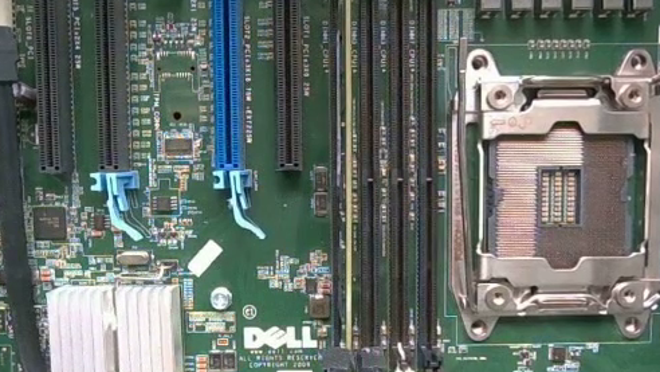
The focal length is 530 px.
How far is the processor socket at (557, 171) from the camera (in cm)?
18.8
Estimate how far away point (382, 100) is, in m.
0.186
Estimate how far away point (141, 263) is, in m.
0.190
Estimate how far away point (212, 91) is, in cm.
18.7
